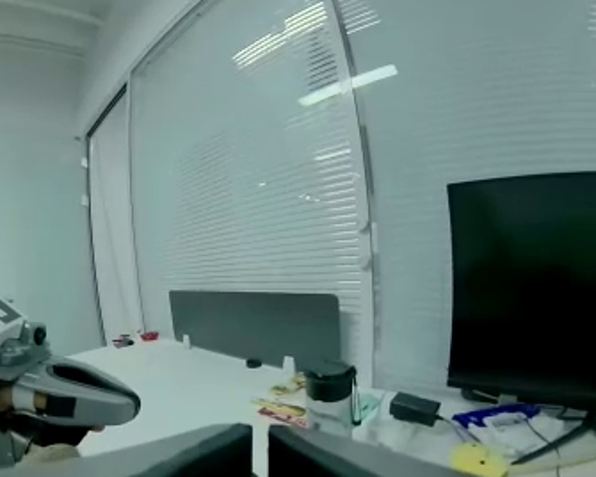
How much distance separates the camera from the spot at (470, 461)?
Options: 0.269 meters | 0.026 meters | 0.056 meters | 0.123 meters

0.269 meters

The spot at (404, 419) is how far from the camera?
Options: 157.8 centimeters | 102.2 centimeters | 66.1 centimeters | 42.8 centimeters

42.8 centimeters

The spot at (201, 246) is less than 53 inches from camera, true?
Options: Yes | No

Yes

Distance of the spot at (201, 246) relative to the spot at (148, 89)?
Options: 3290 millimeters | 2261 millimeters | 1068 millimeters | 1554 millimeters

1068 millimeters

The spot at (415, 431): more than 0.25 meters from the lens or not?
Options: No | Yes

Yes

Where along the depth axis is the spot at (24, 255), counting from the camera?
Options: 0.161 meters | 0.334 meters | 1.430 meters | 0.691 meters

1.430 meters

